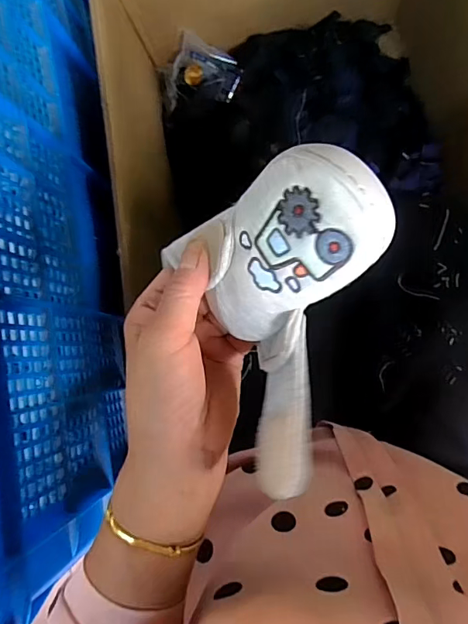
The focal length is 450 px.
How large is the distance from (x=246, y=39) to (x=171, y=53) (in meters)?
0.138

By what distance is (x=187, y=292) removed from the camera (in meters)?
0.241

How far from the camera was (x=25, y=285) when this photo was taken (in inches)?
16.75

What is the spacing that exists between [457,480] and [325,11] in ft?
2.564

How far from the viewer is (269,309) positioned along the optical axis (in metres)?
0.241

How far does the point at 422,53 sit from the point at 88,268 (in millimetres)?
662

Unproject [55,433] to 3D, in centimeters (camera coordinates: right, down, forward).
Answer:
(-16.6, 11.3, 42.3)

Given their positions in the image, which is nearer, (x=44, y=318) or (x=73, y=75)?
(x=44, y=318)

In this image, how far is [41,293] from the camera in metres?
0.445

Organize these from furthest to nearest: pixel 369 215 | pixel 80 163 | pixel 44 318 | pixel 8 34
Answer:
1. pixel 80 163
2. pixel 8 34
3. pixel 44 318
4. pixel 369 215

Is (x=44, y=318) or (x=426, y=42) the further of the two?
(x=426, y=42)

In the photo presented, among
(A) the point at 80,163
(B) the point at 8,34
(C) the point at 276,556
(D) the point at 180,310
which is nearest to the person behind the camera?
(D) the point at 180,310

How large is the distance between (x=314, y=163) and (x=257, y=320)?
0.088 metres

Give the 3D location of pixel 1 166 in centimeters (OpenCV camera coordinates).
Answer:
(-21.7, -13.6, 42.4)

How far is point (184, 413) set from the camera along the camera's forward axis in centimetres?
23.0

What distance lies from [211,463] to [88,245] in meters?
0.397

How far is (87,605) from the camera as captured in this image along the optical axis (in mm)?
263

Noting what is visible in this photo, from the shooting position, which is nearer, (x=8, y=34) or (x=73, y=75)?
(x=8, y=34)

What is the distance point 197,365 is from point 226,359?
40 mm

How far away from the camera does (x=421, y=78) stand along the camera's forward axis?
785 millimetres

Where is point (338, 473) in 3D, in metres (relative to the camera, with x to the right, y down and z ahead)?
(0.087, 0.135, 0.379)

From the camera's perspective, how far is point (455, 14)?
2.050 ft

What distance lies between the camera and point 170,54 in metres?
0.798
